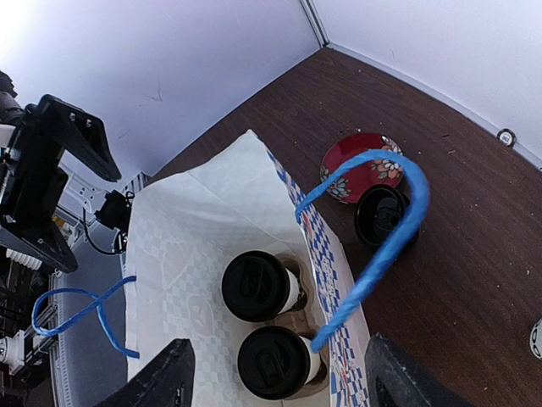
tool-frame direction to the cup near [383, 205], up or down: down
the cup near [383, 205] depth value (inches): 15
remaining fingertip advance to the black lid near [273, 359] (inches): 5
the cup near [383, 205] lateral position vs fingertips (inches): right by 6
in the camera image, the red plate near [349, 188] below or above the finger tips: above
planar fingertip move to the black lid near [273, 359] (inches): left by 0 / down by 7
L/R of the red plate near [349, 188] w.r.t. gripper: right
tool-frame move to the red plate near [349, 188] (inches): right by 5 / down by 4 / forward by 16
